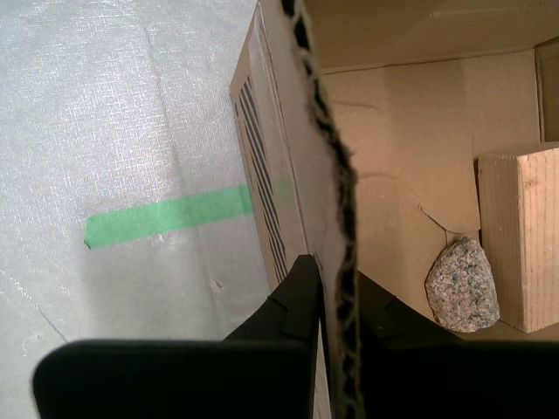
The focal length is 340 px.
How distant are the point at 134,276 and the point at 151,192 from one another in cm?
3.8

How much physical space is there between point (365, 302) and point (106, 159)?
126 millimetres

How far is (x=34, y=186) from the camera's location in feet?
0.459

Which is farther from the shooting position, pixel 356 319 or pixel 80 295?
pixel 80 295

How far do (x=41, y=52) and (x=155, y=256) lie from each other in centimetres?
9.4

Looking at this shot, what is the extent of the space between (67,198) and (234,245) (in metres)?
0.073

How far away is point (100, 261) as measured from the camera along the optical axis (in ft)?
0.488

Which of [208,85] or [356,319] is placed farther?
[208,85]

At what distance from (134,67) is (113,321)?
0.365 feet

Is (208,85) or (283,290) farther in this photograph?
(208,85)

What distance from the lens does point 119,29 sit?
0.471 ft

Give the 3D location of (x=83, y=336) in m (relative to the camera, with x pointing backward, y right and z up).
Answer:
(-0.149, -0.089, -0.054)

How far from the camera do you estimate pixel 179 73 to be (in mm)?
151

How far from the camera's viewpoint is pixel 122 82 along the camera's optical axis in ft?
0.477

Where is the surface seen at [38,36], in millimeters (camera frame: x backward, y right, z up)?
(-136, -99, 71)

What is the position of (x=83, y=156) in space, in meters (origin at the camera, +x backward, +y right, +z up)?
(-0.144, -0.086, 0.024)

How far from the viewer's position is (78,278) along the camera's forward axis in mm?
147

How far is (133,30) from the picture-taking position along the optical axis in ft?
0.475

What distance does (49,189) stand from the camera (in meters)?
0.141

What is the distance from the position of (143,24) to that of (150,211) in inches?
3.15

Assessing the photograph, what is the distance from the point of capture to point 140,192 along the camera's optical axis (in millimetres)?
150
